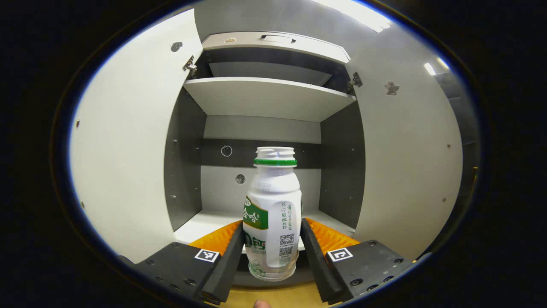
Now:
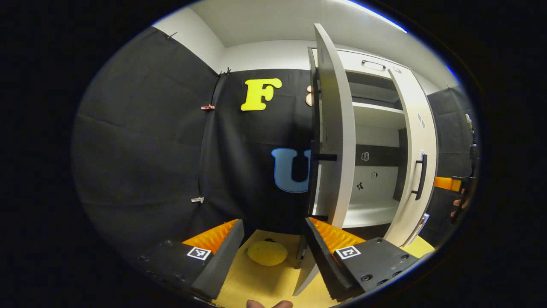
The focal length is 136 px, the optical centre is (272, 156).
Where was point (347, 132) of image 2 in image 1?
moved
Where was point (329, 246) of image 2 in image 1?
on the gripper
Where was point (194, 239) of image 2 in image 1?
on the gripper
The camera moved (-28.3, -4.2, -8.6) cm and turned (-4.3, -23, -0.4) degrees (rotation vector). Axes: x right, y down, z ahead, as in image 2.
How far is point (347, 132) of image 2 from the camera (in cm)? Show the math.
Match in image 1: it moved, so can't triangulate
Estimated depth ≈ 13.2 cm
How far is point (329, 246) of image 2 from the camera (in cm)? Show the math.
Match in image 1: it moves with the camera, so can't triangulate
Estimated depth ≈ 7.7 cm
